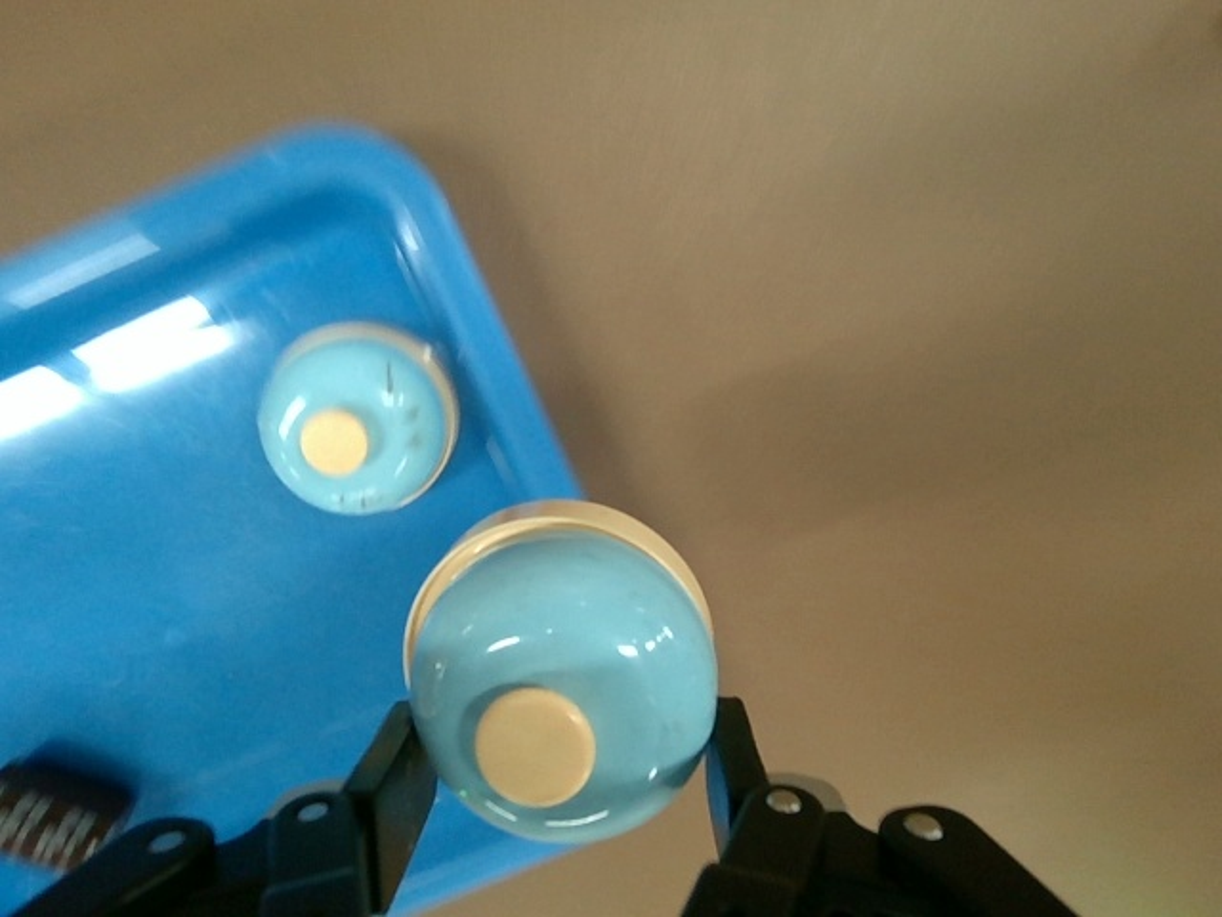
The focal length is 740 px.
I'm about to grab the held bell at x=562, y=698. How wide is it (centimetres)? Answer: Around 5.3 centimetres, I'd say.
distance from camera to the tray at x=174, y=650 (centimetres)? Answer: Around 27.6 centimetres.
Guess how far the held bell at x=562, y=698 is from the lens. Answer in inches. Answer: That's 4.6 inches.
